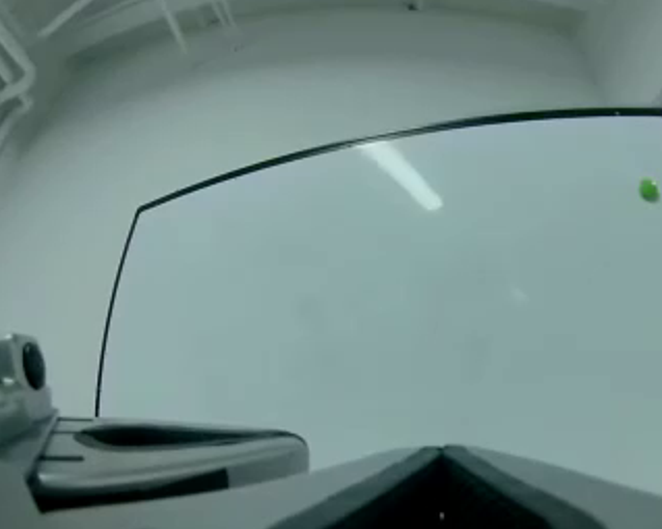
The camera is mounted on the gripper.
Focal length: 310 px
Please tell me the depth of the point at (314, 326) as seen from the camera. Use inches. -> Looks like 17.6in.
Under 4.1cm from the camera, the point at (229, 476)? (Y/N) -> N
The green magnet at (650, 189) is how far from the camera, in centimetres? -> Somewhere near 26.9cm.
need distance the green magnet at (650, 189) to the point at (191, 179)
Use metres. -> Roughly 1.511m.
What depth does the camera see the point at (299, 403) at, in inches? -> About 16.3in.
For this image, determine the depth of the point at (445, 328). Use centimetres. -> 35.4cm, roughly.
